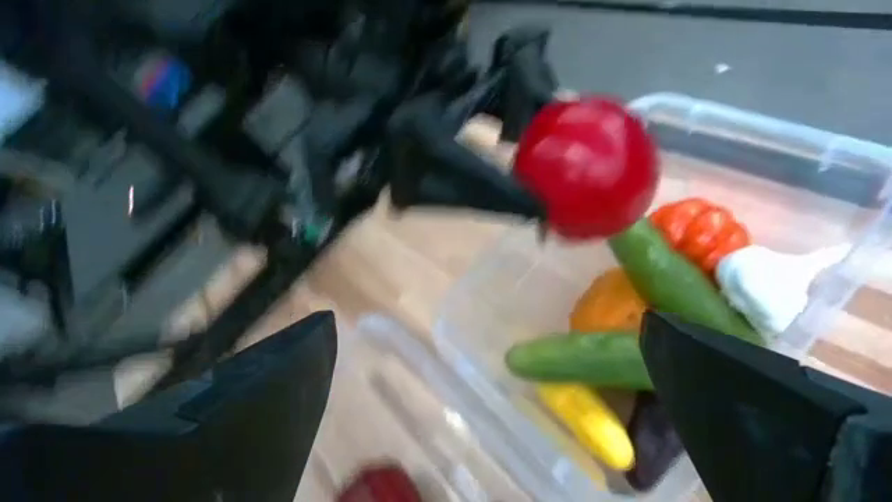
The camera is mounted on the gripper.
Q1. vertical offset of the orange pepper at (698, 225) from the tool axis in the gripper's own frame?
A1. Shift 4.7 centimetres down.

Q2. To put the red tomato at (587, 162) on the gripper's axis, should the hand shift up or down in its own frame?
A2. The gripper should go up.

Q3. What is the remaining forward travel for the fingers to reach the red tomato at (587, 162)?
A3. The red tomato at (587, 162) is 9.1 centimetres ahead.

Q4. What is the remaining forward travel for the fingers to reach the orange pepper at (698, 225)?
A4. The orange pepper at (698, 225) is 23.9 centimetres ahead.

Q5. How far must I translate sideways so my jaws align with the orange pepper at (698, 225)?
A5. Roughly 17.6 centimetres right.

